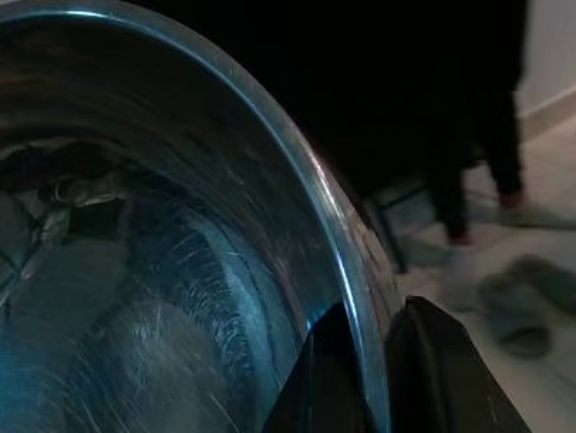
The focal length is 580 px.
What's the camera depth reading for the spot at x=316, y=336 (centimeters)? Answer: 7.9
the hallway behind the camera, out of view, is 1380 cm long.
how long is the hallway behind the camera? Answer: the hallway is 1380 cm long.
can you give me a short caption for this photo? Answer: a gripper at the rim of a big shiny metal bowl, with someone's legs blurry in the background.
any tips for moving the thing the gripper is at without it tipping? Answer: keep a firm pinch on the rim and move it slowly, supporting it from below if it starts to tilt.
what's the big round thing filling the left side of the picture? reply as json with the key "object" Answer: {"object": "metal bowl"}
